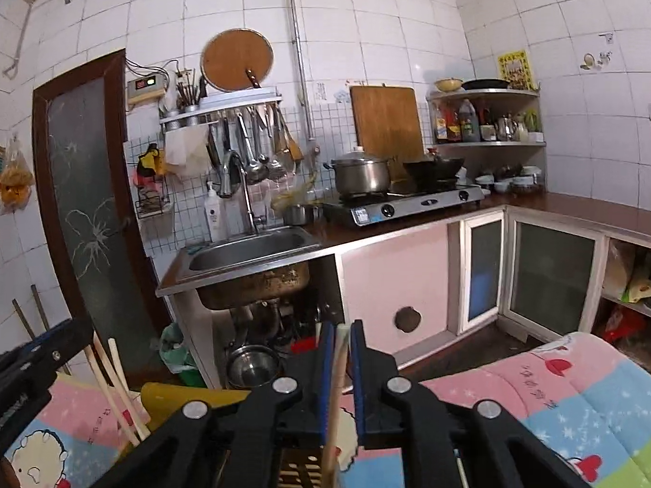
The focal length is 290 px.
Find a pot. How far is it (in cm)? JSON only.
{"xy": [360, 173], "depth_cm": 117.1}
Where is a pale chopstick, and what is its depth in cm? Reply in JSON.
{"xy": [104, 389], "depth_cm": 13.4}
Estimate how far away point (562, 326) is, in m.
1.076
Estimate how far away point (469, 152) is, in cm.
176.7
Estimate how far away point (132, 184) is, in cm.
115.3
